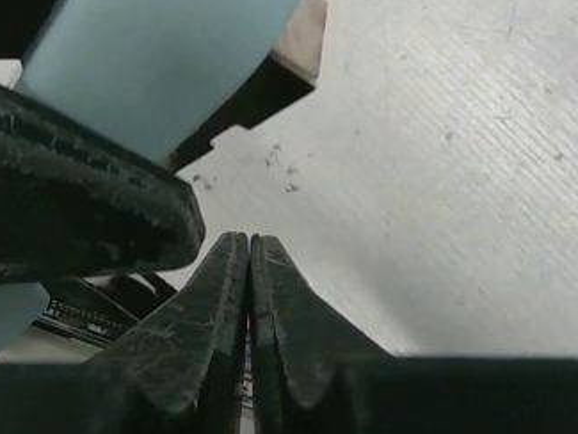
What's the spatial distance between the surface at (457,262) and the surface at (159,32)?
about 21.4 centimeters
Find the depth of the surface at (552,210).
about 25.0 centimeters
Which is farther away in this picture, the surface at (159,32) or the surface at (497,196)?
the surface at (497,196)
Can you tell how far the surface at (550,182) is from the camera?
about 25.1 centimeters
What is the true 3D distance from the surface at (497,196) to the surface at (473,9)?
about 7.3 centimeters
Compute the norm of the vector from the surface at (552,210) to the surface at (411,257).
about 5.2 centimeters
